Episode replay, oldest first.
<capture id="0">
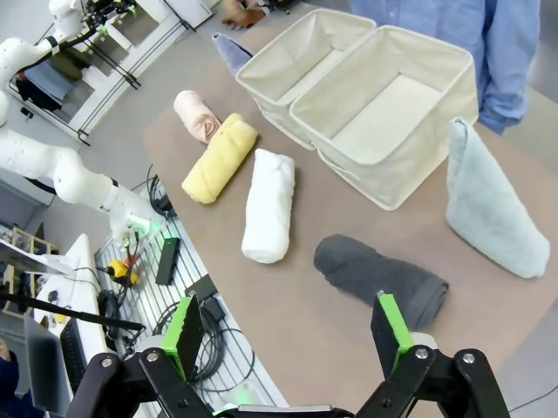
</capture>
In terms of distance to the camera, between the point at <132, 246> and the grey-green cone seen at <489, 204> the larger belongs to the point at <132, 246>.
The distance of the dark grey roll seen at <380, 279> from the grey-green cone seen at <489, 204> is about 0.178 metres.
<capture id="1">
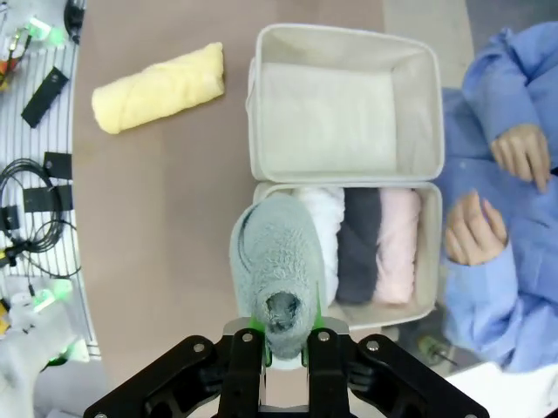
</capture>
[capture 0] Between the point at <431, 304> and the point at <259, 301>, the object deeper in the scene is the point at <259, 301>.
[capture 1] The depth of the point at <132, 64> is 0.478 metres.
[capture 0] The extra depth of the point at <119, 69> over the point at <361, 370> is 3.149 metres.
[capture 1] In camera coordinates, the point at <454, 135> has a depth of 0.542 metres.
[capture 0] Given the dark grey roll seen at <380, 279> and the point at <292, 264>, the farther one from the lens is the point at <292, 264>.
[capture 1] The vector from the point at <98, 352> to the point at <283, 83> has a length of 0.795 metres.
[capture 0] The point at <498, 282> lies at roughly 0.392 metres from the camera.
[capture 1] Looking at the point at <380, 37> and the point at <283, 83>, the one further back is the point at <283, 83>.
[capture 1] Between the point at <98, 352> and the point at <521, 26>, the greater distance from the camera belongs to the point at <521, 26>.
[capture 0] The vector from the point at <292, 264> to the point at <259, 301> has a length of 0.094 metres.
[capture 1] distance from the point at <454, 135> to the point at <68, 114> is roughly 0.845 metres
